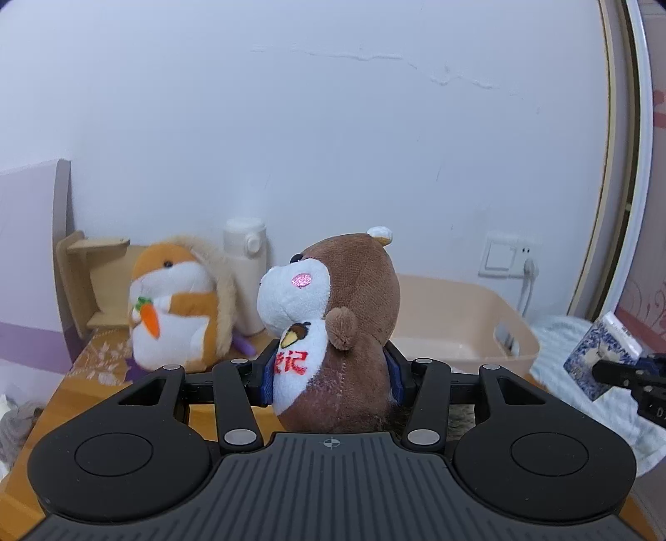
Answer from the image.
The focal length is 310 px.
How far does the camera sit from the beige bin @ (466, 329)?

The distance from the camera to the beige bin @ (466, 329) is 48.7 centimetres.

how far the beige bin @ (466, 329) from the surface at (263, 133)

The beige bin @ (466, 329) and the surface at (263, 133) are 45.7 centimetres apart.

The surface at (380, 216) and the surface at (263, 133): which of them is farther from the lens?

Of the surface at (380, 216) and the surface at (263, 133), the more remote from the camera is the surface at (380, 216).

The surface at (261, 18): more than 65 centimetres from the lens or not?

No.

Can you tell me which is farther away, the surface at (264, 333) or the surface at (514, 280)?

Of the surface at (264, 333) and the surface at (514, 280), the one sitting further away is the surface at (514, 280).

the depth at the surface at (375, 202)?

The surface at (375, 202) is at a depth of 51.0 centimetres.

